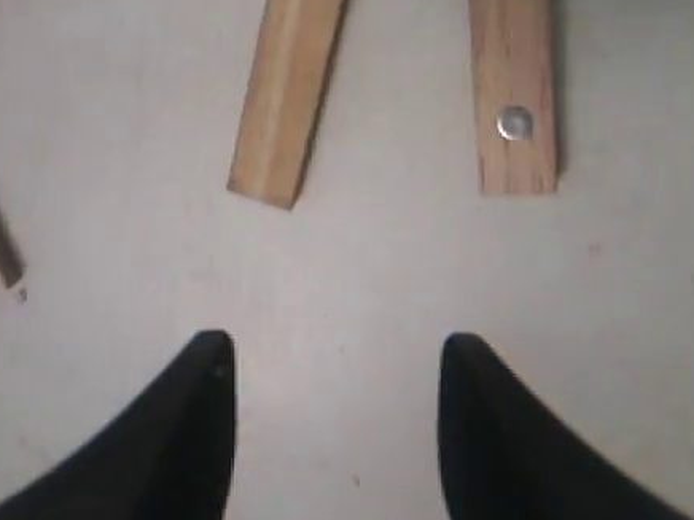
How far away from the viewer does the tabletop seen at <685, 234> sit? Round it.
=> Roughly 19 centimetres
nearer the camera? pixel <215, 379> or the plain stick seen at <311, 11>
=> Pixel <215, 379>
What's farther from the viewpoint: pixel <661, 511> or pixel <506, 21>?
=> Pixel <506, 21>
